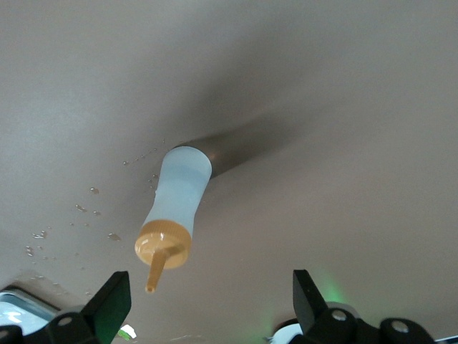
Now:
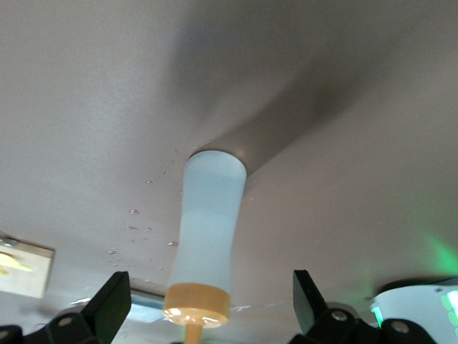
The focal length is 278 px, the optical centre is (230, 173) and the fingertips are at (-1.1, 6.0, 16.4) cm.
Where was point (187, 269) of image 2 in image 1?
[164, 212]
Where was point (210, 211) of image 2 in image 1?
[186, 184]
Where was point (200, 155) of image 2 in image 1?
[182, 148]
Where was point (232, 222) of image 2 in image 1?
[198, 198]
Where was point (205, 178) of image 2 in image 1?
[184, 163]
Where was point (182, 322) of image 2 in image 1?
[151, 250]
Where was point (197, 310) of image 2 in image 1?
[170, 237]
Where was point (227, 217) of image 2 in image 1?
[196, 193]
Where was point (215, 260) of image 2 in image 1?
[185, 214]
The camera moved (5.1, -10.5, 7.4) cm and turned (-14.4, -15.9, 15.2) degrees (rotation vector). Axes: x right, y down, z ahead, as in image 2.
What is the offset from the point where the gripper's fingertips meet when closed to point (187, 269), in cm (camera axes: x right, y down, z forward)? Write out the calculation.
Same point in image 1: (164, 212)
Lens distortion: small
Without the rotation = (164, 212) rotated by (14.4, 15.9, -15.2) degrees = (245, 147)
Parallax in y = 147 - 269 = -122 px
Pixels from centre = 147 - 173 = -26 px
Depth = (focal length × move down - pixels from centre × move ahead) / parallax = (278 × (-10.5) - (-26) × 7.4) / (-122) = (-2919 - (-192.4)) / (-122) = -2726.6 / (-122) = 22.3 cm
Right of the camera = (x - centre x) × depth / focal length = (187 - 230) × 22.3 / 278 = -3.4 cm
Down from the camera = (y - centre y) × depth / focal length = (269 - 173) × 22.3 / 278 = 7.7 cm
Offset = (right, down, depth) - fingertips = (-3.4, 7.7, 22.3) - (-1.1, 6.0, 16.4) = (-2.3, 1.7, 5.9) cm
Is that point where the fingertips would close? no
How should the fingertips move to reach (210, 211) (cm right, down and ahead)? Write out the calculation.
Same point in image 1: (186, 184)
Lens distortion: small
Without the rotation = (186, 184) rotated by (14.4, 15.9, -15.2) degrees = (258, 115)
Parallax in y = 115 - 211 = -96 px
Pixels from centre = 115 - 173 = -58 px
Depth = (focal length × move down - pixels from centre × move ahead) / parallax = (278 × (-10.5) - (-58) × 7.4) / (-96) = (-2919 - (-429.2)) / (-96) = -2489.8 / (-96) = 25.9 cm
Right of the camera = (x - centre x) × depth / focal length = (210 - 230) × 25.9 / 278 = -1.9 cm
Down from the camera = (y - centre y) × depth / focal length = (211 - 173) × 25.9 / 278 = 3.5 cm
Offset = (right, down, depth) - fingertips = (-1.9, 3.5, 25.9) - (-1.1, 6.0, 16.4) = (-0.8, -2.5, 9.5) cm
Is that point where the fingertips would close? no
